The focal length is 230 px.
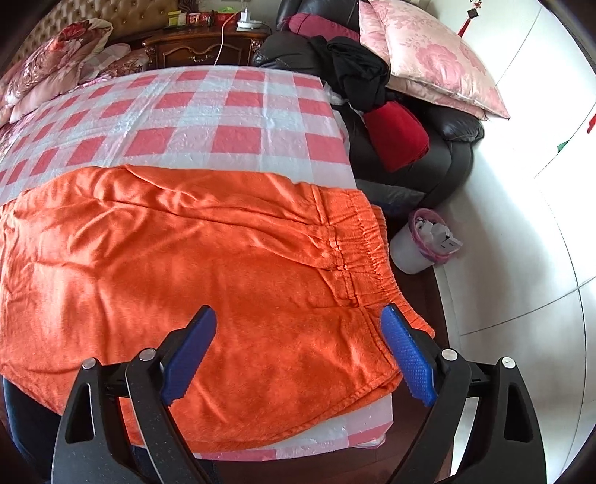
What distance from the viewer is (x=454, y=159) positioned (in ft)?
2.238

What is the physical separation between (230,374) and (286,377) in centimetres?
3.9

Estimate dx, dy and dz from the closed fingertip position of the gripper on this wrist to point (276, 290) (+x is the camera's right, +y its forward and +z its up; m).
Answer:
(-0.019, 0.047, 0.003)

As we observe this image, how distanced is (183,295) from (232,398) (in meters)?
0.084

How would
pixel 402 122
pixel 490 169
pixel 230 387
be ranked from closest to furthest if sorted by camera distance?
pixel 230 387
pixel 402 122
pixel 490 169

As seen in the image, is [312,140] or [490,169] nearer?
[312,140]

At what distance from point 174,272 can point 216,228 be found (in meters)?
0.051

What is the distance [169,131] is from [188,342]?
0.267 meters

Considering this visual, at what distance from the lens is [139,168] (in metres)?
0.186

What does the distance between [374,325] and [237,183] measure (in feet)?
0.566

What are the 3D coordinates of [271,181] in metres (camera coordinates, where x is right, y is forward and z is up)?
(-0.027, 0.214, 0.063)

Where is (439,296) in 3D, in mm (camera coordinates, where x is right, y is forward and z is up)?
(657, 925, -229)

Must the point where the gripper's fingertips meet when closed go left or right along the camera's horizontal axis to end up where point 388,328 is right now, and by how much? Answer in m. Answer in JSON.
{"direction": "right", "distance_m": 0.043}

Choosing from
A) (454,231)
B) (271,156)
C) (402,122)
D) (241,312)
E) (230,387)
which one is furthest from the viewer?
(454,231)

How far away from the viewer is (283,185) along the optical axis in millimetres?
215

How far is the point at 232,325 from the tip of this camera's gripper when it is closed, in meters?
0.060

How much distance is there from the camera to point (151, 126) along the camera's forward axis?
23.1 centimetres

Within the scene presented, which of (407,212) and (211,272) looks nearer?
(211,272)

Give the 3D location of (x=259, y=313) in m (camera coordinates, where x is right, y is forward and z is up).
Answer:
(-0.030, 0.164, -0.049)

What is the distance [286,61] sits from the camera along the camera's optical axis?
1.565 feet

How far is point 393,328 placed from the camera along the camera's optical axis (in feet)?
0.317

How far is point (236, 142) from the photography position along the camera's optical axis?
0.796ft

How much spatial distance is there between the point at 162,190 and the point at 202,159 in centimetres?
6.2

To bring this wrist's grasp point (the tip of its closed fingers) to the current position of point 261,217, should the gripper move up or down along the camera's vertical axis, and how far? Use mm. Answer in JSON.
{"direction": "up", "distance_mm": 63}

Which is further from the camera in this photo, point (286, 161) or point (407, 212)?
point (407, 212)

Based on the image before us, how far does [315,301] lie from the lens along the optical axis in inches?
7.03

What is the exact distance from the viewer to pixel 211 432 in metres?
0.112
